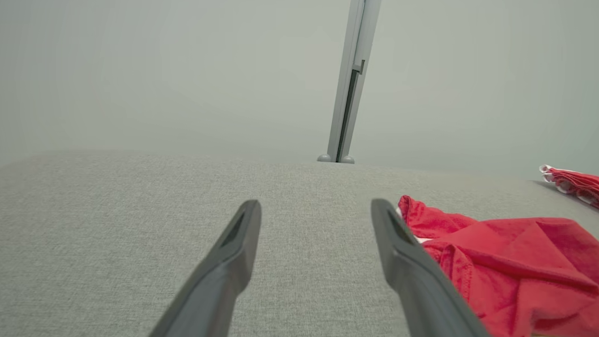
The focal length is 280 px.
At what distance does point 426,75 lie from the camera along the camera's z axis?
723mm

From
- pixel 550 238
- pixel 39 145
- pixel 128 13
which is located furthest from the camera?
pixel 39 145

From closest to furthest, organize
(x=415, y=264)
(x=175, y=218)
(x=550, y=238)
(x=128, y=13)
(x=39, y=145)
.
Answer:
(x=415, y=264), (x=550, y=238), (x=175, y=218), (x=128, y=13), (x=39, y=145)

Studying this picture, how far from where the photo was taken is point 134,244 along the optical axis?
0.253 metres

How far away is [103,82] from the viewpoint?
0.711 metres

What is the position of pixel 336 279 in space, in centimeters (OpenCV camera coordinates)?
(3.2, 9.5, 23.1)

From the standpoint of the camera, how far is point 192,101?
74.2cm

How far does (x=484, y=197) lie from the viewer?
395 millimetres

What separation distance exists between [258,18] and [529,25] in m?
0.673

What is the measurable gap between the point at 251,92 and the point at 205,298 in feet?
2.349

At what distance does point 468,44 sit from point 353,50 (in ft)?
0.970

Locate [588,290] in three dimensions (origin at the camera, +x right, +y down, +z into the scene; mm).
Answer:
(202, 85, 166)

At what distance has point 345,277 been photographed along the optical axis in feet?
0.766

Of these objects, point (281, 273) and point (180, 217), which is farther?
point (180, 217)

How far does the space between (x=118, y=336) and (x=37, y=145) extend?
33.26 inches

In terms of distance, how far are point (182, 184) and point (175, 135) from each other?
0.476m

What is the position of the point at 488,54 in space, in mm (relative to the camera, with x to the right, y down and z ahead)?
(491, -298, 696)

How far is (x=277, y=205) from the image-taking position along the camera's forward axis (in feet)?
1.067

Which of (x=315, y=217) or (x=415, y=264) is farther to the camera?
(x=315, y=217)

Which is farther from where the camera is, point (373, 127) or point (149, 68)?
point (373, 127)

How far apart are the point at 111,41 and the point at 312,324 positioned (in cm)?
76.2

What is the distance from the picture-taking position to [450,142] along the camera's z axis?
31.78 inches

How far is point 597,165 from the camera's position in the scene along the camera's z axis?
837 millimetres
